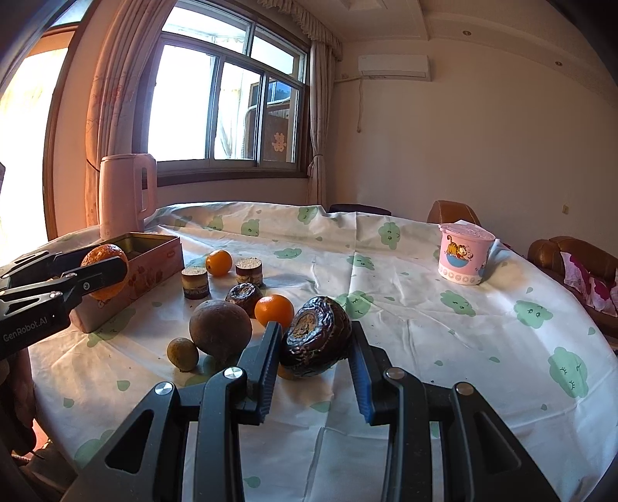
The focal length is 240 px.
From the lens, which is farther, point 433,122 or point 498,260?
point 433,122

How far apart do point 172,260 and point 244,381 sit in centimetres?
29.1

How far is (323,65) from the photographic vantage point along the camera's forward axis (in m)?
1.859

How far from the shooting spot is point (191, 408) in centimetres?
6.0

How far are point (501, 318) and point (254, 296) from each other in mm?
303

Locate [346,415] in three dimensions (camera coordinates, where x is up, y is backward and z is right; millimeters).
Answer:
(-95, -128, 22)

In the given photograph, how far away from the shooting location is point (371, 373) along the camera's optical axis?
74 millimetres

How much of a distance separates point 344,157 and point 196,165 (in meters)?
1.698

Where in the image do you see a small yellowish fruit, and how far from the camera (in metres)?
[182,353], 0.146 metres

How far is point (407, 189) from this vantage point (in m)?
2.250

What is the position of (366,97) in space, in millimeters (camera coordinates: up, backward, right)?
(1872, -2103, 612)

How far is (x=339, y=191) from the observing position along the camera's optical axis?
8.659ft

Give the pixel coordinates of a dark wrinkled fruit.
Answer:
[318,340]

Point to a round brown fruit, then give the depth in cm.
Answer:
[220, 327], 15.4 cm

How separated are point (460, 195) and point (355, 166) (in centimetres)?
118.2

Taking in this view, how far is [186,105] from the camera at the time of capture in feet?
3.770

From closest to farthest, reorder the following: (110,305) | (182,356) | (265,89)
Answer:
(182,356) < (110,305) < (265,89)

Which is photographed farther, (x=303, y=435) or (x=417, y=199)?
(x=417, y=199)

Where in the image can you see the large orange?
[104,253]

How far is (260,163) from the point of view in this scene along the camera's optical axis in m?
1.887

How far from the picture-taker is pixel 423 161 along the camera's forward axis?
6.777 ft

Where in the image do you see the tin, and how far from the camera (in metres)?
(155, 263), 0.262 metres
